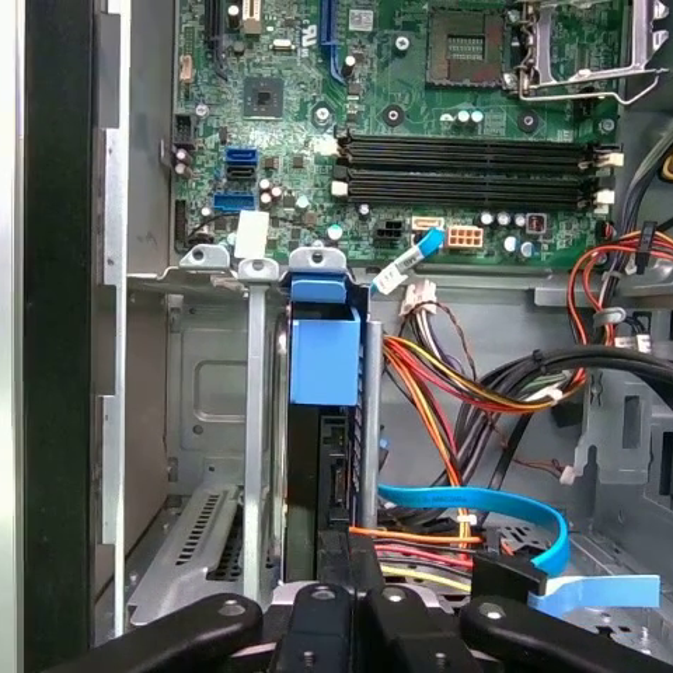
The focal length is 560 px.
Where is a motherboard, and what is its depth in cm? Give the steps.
Position in the image: (368, 122)
Edge pixels: (174, 129), (615, 135)
Size in the image = sqrt((615 - 174)^2 + (135 - 129)^2) = 441 px
True size: about 24.6 cm
Distance = focal length * true size / size in the image = 560 * 24.6 / 441 = 31.2 cm
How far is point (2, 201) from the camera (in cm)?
32.9
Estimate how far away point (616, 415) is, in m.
0.274
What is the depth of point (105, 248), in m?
0.160
